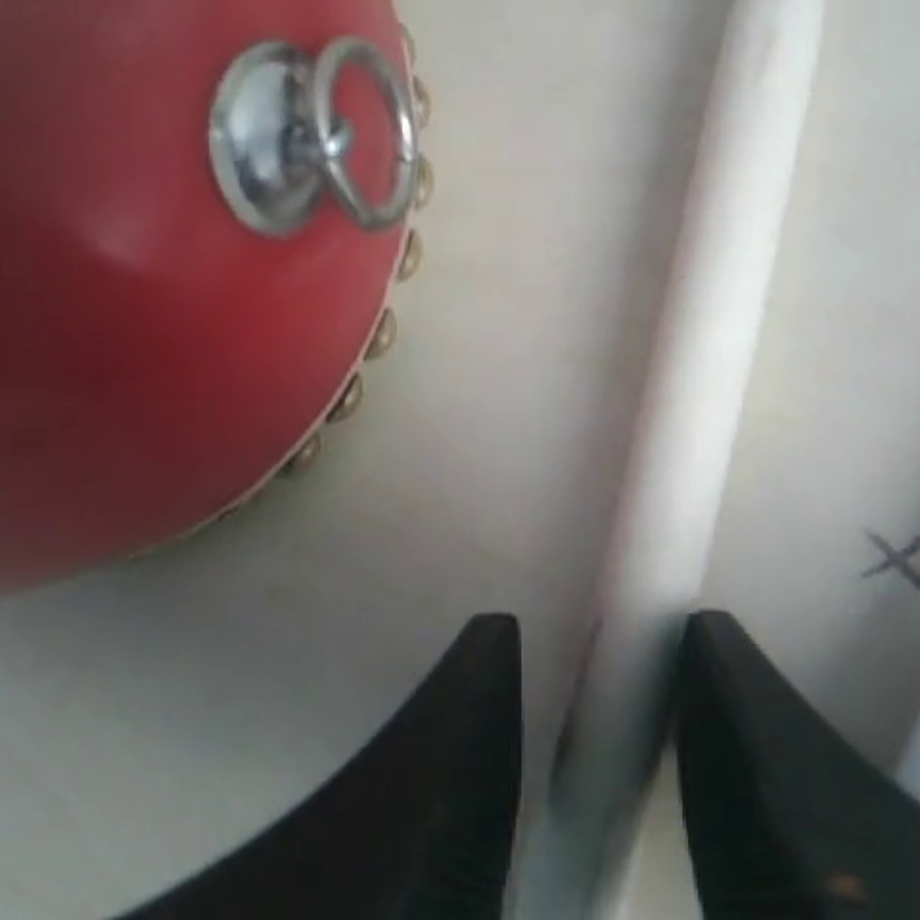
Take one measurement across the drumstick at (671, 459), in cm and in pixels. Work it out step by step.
True size ≈ 1.4 cm
Opposite edges: (630, 449), (725, 473)
Apparent size = √((725 - 630)² + (473 - 449)²) = 98 px
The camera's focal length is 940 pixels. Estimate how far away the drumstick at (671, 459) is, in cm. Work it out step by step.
Depth = focal length · true size / apparent size = 940 · 1.4 / 98 = 13.4 cm
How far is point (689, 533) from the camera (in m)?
0.13
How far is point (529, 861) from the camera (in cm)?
13.1
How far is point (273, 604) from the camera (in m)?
0.16
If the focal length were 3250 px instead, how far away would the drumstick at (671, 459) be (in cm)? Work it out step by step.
Depth = focal length · true size / apparent size = 3250 · 1.4 / 98 = 46.4 cm
